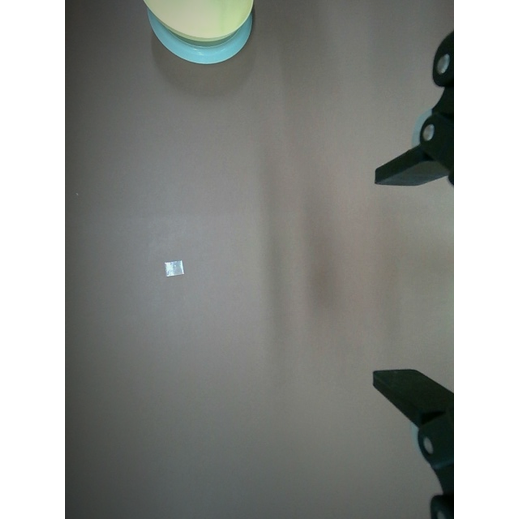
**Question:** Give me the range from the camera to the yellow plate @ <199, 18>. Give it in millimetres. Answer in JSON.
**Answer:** {"value_mm": 485}

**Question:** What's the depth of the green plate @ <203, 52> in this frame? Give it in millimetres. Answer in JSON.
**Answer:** {"value_mm": 536}

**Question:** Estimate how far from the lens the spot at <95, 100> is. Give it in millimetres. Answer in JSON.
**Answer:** {"value_mm": 520}

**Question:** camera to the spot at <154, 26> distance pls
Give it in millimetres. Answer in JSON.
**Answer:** {"value_mm": 532}

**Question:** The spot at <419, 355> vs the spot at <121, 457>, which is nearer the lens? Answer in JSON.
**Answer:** {"value": "spot at <121, 457>"}

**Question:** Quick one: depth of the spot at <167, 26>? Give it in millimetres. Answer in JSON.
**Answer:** {"value_mm": 488}

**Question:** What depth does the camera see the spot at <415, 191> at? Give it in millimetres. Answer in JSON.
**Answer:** {"value_mm": 625}

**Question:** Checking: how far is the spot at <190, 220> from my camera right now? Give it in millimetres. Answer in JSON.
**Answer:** {"value_mm": 547}

